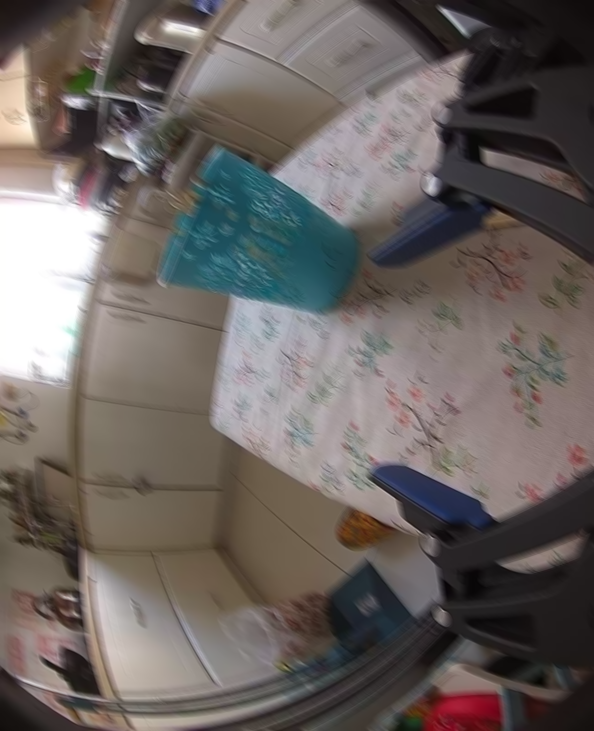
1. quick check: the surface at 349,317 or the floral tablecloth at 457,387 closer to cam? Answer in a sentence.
The floral tablecloth at 457,387 is closest.
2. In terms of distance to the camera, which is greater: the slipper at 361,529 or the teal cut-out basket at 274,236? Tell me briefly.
The slipper, by depth.
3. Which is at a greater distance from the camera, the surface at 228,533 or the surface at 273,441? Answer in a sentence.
The surface at 228,533 is deeper.
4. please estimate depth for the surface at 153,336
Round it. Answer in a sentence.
It's about 100 centimeters away.
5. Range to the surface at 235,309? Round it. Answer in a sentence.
The depth is 46 centimeters.
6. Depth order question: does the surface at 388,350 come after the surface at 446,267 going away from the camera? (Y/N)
Y
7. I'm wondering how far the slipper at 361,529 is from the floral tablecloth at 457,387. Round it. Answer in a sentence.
I'd say 55 centimeters.
